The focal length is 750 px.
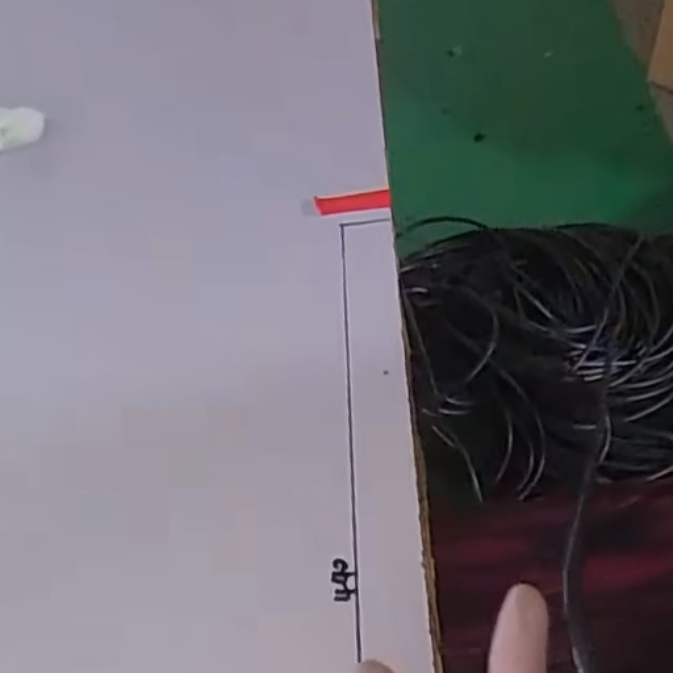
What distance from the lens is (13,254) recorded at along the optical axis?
0.638 m

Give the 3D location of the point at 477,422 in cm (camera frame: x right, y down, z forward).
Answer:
(19.9, 12.0, 101.2)

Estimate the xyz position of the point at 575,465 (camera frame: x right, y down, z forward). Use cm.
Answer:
(33.3, 18.0, 99.5)

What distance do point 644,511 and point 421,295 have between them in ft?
2.565

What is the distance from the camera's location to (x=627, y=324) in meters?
1.100

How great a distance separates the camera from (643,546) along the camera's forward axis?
0.373 metres

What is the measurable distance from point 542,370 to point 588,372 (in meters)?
0.074

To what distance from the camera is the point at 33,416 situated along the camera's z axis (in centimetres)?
63.8

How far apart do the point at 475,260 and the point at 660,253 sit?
1.031ft

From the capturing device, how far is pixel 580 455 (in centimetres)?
100.5

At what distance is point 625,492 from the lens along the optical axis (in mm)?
399

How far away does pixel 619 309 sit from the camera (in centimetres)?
111.4

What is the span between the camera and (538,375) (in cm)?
104.0

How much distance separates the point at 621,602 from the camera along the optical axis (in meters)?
0.356

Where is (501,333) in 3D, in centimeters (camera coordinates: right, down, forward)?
(24.2, -0.3, 105.7)
